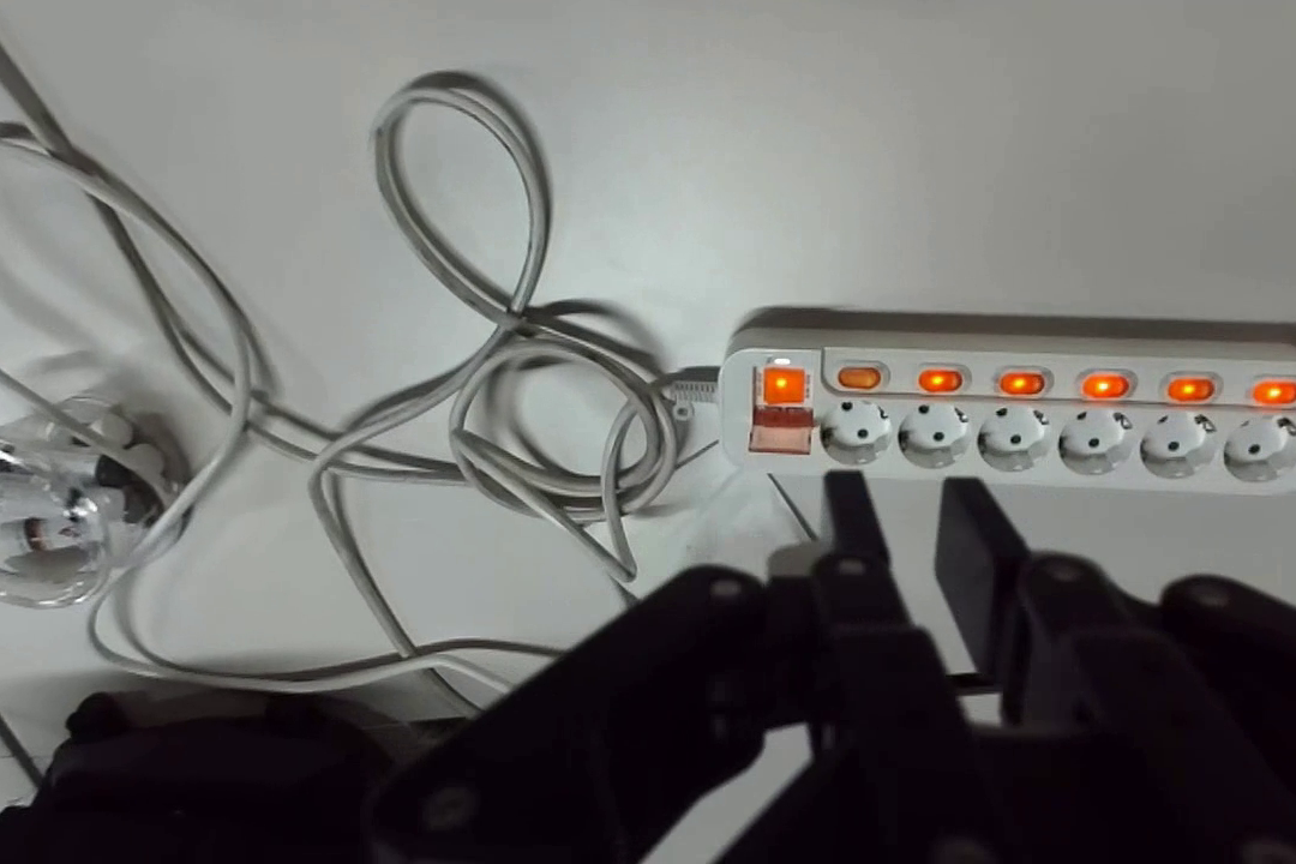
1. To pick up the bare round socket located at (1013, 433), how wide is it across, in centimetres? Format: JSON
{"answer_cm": 3.7}
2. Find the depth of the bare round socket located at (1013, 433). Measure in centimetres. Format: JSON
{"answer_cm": 48.1}
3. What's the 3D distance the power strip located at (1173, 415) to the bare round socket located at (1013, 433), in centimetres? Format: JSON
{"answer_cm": 8.1}
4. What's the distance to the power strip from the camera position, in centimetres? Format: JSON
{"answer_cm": 46.4}
